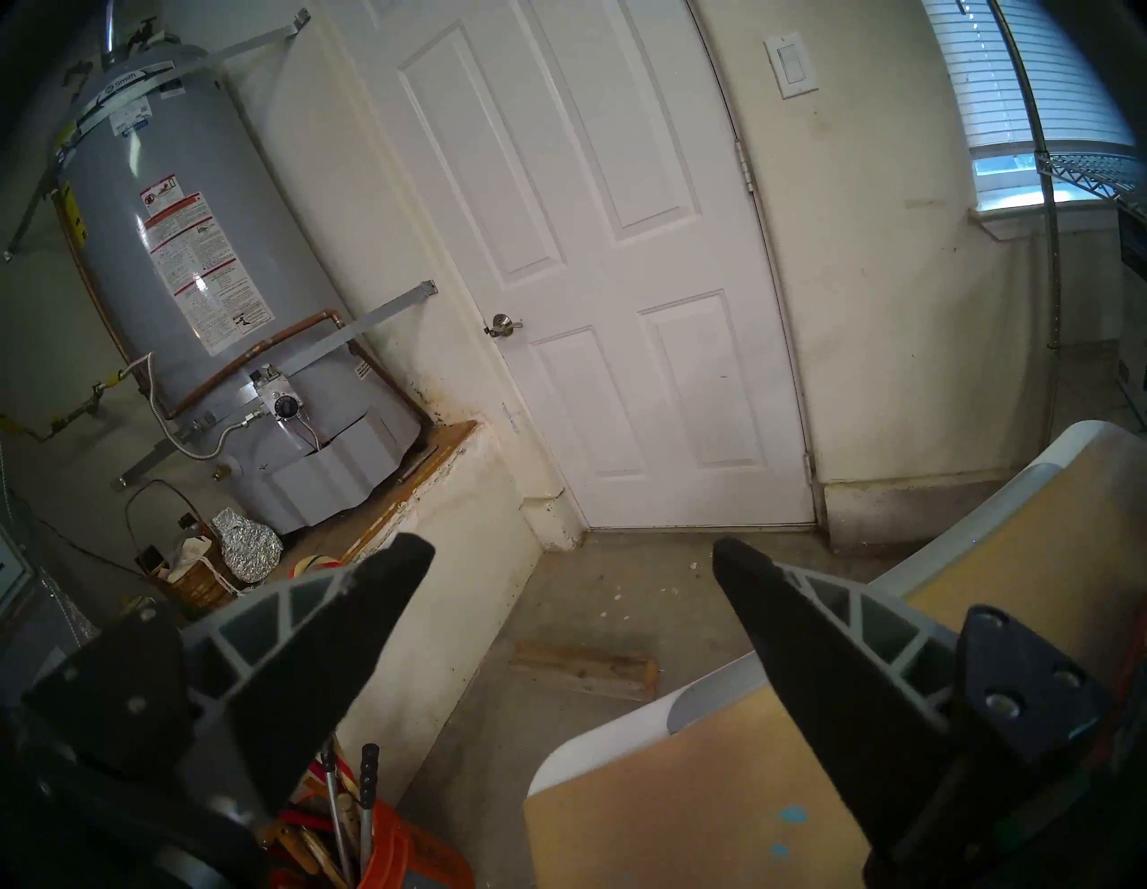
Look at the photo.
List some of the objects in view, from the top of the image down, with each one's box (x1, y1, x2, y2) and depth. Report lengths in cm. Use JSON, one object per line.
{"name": "white door", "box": [332, 0, 813, 527], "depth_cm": 95.3}
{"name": "white light switch", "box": [765, 32, 818, 99], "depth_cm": 66.1}
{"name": "gray water heater", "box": [58, 41, 420, 533], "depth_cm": 92.2}
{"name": "wooden plank", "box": [267, 420, 478, 583], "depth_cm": 113.8}
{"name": "crumpled aluminum foil", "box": [212, 508, 283, 583], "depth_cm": 111.0}
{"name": "wicker basket", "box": [165, 544, 237, 613], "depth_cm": 96.7}
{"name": "wooden plank", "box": [509, 641, 659, 702], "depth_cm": 112.7}

